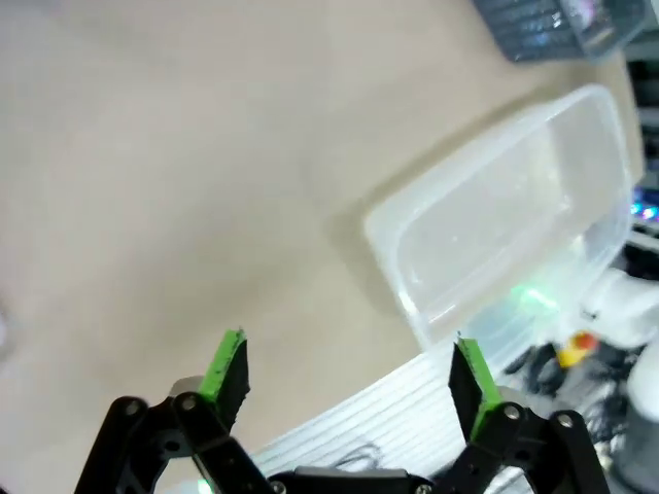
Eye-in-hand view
Q: Which of these is closer to the viewer: the tub @ (592, 221) or the spot at pixel (197, 192)? Answer in JSON.
A: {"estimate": "spot at pixel (197, 192)"}
Q: Which of these is closer to the viewer: the spot at pixel (337, 201) or the spot at pixel (561, 208)? Answer in JSON.
A: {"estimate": "spot at pixel (337, 201)"}
Q: Which of these is closer to the viewer: the spot at pixel (601, 125) or the spot at pixel (29, 234)? Answer in JSON.
A: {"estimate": "spot at pixel (29, 234)"}
Q: Which of these is closer to the viewer: the spot at pixel (273, 234) or the spot at pixel (326, 429)? Answer in JSON.
A: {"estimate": "spot at pixel (273, 234)"}
